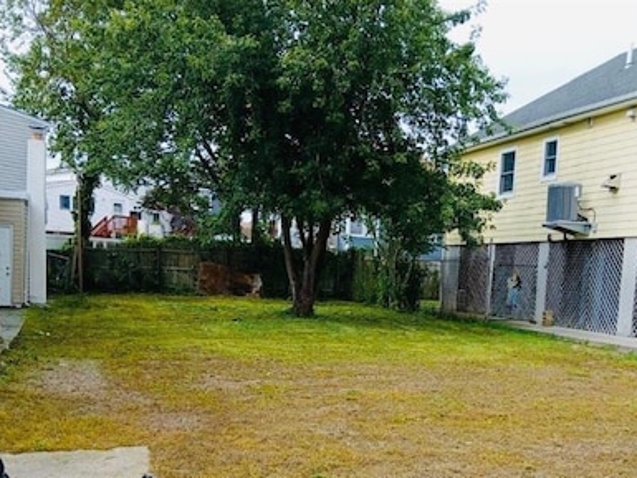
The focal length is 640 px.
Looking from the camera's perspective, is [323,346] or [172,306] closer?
[323,346]

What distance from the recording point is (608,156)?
12244 millimetres

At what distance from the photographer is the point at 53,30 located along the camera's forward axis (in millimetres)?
22183

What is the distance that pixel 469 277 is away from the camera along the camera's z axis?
17504mm

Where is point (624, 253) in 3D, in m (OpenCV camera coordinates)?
(5.83, 0.28, 11.84)

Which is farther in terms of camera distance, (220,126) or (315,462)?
(220,126)

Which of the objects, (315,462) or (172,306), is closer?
(315,462)

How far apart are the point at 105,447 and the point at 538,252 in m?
11.9

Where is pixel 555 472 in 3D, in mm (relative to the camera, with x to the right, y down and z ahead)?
(1558, 1536, 4122)

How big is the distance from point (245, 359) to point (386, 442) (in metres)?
4.01

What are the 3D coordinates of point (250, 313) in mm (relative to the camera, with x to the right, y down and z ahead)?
(-1562, 1734, 15111)

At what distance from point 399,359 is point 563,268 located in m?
6.43

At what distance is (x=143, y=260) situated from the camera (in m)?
21.2

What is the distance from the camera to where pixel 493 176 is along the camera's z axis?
16.4m

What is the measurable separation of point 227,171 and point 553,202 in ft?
22.5

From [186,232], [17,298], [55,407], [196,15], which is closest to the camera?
[55,407]

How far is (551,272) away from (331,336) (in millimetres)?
5727

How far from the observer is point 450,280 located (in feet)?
59.8

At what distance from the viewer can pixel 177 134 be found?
12.9 metres

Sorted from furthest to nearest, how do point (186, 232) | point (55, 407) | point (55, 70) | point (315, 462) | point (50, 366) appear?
1. point (186, 232)
2. point (55, 70)
3. point (50, 366)
4. point (55, 407)
5. point (315, 462)

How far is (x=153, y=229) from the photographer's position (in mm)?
37552

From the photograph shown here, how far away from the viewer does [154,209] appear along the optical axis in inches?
1160

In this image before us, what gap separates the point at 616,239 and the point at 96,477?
10881 mm
